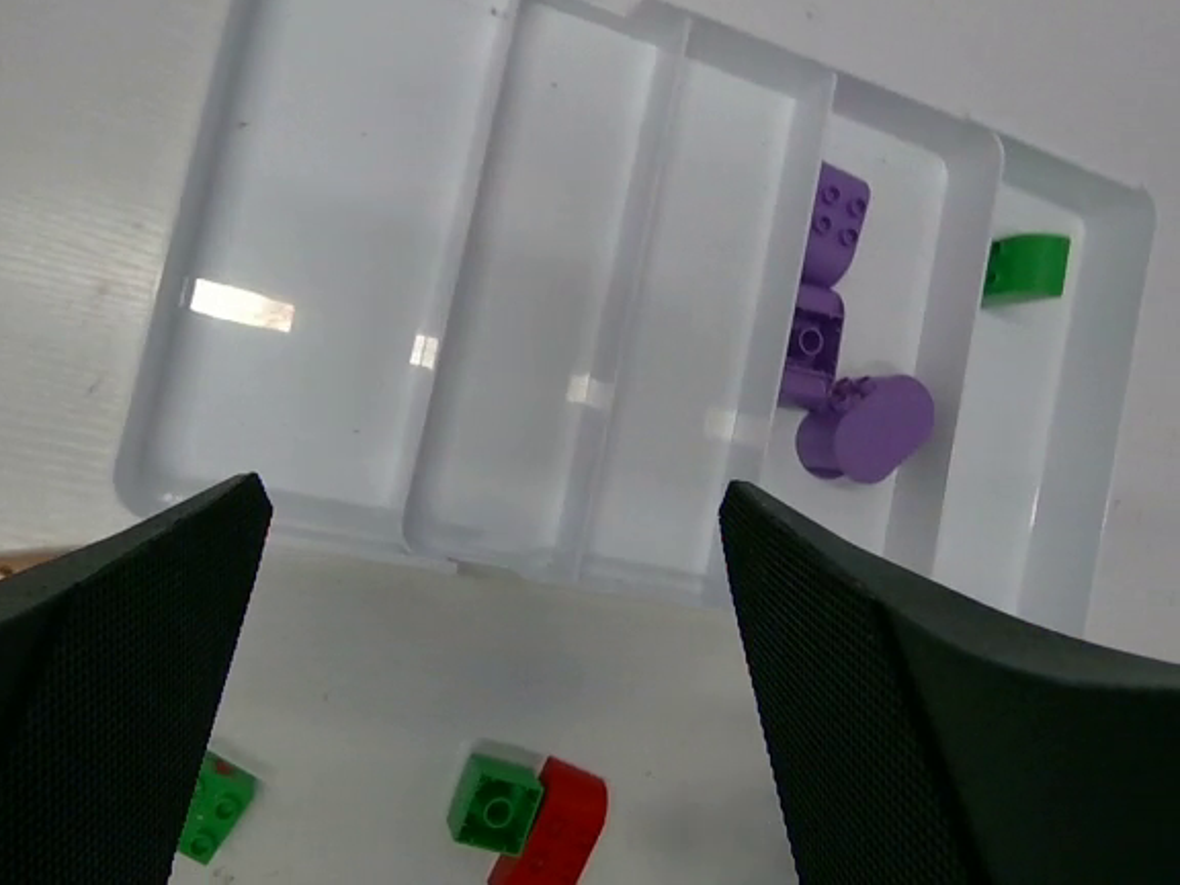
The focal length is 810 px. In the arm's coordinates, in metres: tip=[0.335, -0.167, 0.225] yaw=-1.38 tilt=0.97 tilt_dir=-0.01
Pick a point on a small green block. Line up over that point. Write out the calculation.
Small green block: pixel (498, 793)
Going straight down, the gripper lands at: (374, 467)
Offset right in the picture ≈ 0.055 m
Offset up in the picture ≈ -0.142 m
Picture right, in the arm's axes = (cos(yaw), sin(yaw)) = (cos(-1.38), sin(-1.38)) = (0.190, -0.982)
Picture up, in the arm's axes = (-sin(yaw), cos(yaw)) = (0.982, 0.190)
Move = offset right * picture right + offset up * picture up = 0.055 * (0.190, -0.982) + (-0.142) * (0.982, 0.190) = (-0.129, -0.081) m
Goal = tip + move = (0.335, -0.167) + (-0.129, -0.081) = (0.206, -0.248) m
Distance to move = sqrt((-0.129)^2 + (-0.081)^2) = 0.152 m
Already lined up (within 0.02 m)? 0.152 >= 0.02, so no
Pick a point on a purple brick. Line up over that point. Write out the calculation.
Purple brick: pixel (840, 207)
Going straight down, the gripper lands at: (374, 467)
Offset right in the picture ≈ 0.221 m
Offset up in the picture ≈ 0.128 m
Picture right, in the arm's axes = (cos(yaw), sin(yaw)) = (cos(-1.38), sin(-1.38)) = (0.190, -0.982)
Picture up, in the arm's axes = (-sin(yaw), cos(yaw)) = (0.982, 0.190)
Move = offset right * picture right + offset up * picture up = 0.221 * (0.190, -0.982) + 0.128 * (0.982, 0.190) = (0.168, -0.193) m
Goal = tip + move = (0.335, -0.167) + (0.168, -0.193) = (0.503, -0.360) m
Distance to move = sqrt(0.168^2 + (-0.193)^2) = 0.256 m
Already lined up (within 0.02 m)? 0.256 >= 0.02, so no
